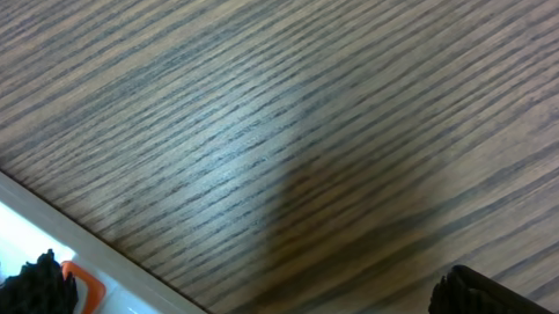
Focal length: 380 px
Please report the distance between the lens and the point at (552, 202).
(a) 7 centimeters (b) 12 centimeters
b
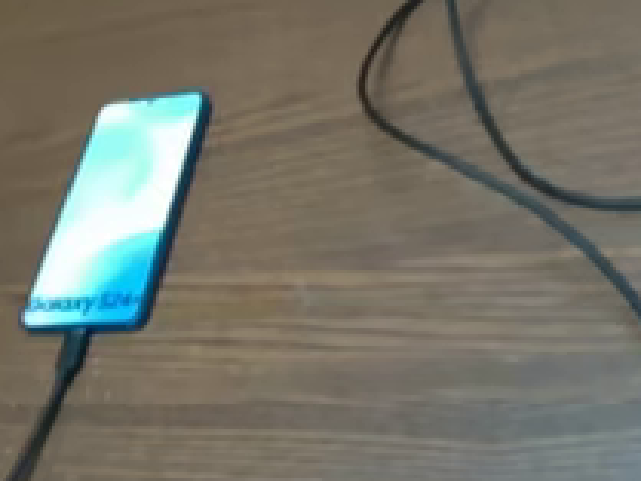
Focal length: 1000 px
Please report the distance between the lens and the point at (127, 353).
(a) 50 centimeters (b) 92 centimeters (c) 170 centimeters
a
